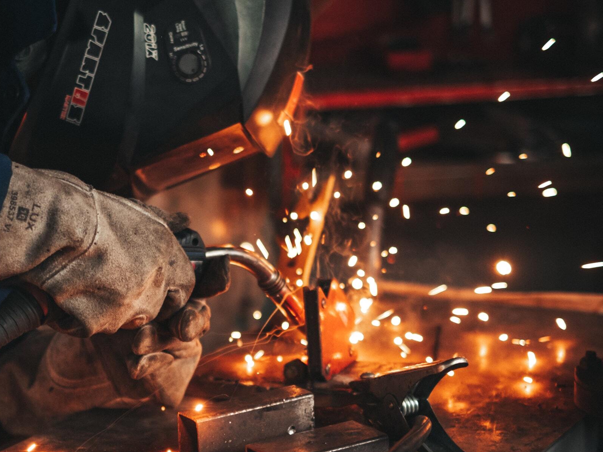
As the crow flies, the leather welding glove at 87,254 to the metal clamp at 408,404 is 12.9 in.
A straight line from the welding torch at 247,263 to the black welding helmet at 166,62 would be 9.3 in long.
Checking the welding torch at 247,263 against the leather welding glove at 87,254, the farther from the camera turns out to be the welding torch.
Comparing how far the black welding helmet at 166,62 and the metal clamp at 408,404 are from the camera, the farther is the black welding helmet.
